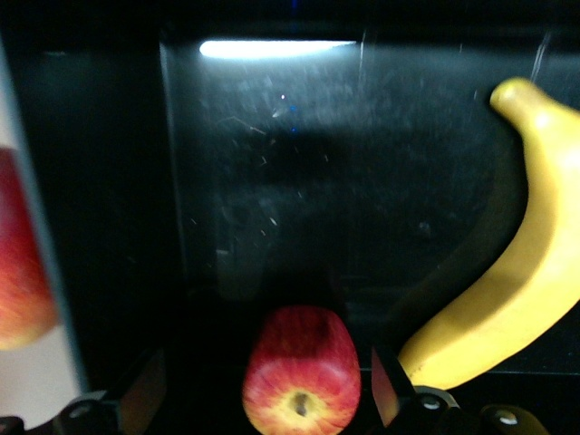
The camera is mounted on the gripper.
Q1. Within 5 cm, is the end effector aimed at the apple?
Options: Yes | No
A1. Yes

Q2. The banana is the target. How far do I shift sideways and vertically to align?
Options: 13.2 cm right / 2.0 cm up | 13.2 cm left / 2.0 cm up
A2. 13.2 cm right / 2.0 cm up

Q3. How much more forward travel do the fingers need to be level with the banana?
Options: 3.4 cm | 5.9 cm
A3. 3.4 cm

